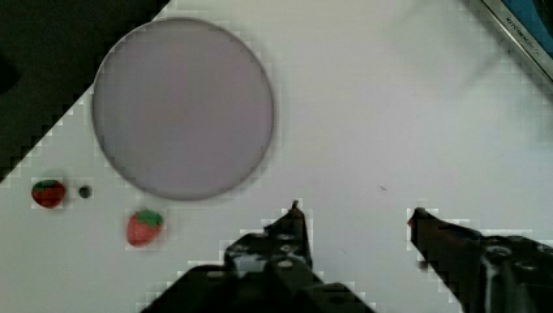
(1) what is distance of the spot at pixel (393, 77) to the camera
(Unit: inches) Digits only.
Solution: 22.3
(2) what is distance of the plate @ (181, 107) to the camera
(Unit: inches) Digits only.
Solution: 20.9
